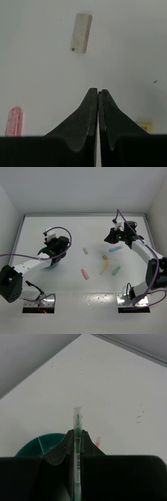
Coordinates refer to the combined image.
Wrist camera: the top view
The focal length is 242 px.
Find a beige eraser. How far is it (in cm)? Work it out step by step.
Location: (81, 32)
Edges: (77, 52), (84, 13)
Size in the image = sqrt((84 - 77)^2 + (52 - 13)^2) = 40 px
Physical size: about 5.6 cm
Depth = focal length * physical size / size in the image = 242 * 5.6 / 40 = 33.9 cm
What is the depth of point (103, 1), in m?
0.332
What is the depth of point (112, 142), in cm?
6.8
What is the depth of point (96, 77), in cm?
32.3
